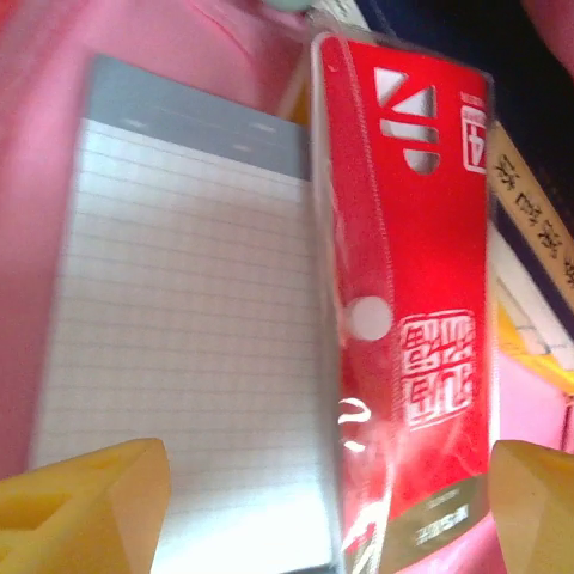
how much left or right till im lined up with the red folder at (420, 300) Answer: Right: 3.0cm.
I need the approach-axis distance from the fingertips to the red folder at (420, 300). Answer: 6.6cm.
